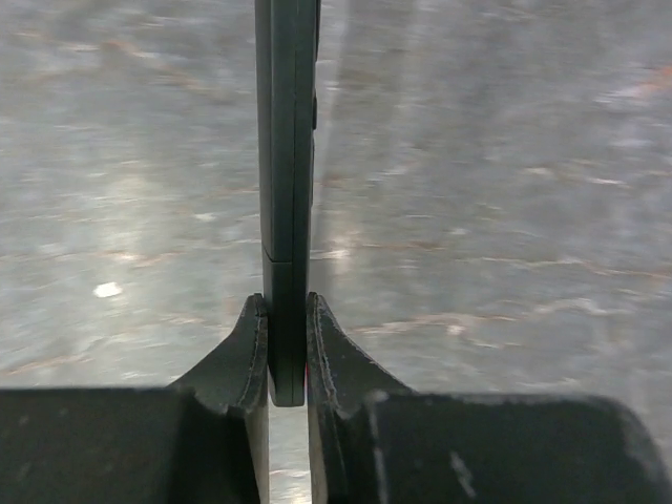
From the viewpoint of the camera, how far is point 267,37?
86 mm

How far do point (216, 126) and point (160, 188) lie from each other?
0.117 feet

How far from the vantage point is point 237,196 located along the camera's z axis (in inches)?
7.55

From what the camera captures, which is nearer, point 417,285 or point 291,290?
point 291,290

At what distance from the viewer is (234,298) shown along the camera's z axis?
19.9 centimetres

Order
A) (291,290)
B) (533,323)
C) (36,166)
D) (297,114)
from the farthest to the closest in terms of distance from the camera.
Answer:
(533,323) > (36,166) > (291,290) > (297,114)

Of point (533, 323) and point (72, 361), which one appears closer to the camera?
point (72, 361)

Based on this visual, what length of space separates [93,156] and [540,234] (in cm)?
19.7

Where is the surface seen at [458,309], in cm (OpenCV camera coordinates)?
(5.5, 2.6, 21.2)

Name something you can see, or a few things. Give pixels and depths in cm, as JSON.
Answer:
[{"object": "remote control", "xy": [287, 158], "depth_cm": 9.8}]

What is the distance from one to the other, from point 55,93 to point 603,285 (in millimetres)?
254

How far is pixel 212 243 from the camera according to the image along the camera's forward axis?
0.194m

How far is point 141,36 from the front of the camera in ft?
0.579

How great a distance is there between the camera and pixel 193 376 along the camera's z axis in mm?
80

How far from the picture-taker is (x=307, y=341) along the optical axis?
4.49 inches

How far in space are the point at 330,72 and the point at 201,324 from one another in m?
0.122

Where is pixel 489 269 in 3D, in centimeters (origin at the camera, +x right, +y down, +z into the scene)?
(6.8, 0.8, 21.0)

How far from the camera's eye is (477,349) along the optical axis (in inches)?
8.52
